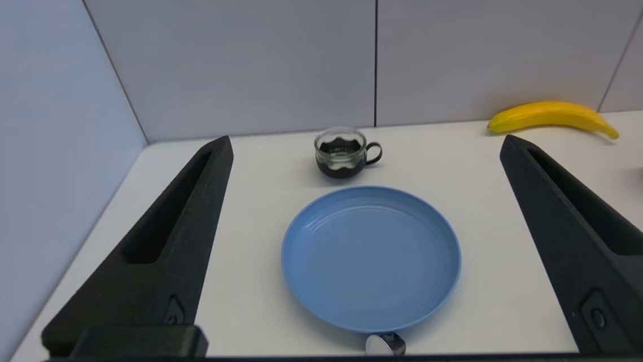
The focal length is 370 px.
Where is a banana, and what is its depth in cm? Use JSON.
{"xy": [545, 112], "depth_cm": 60.6}
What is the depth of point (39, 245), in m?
0.406
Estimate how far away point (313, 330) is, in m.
0.367
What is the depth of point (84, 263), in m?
0.446
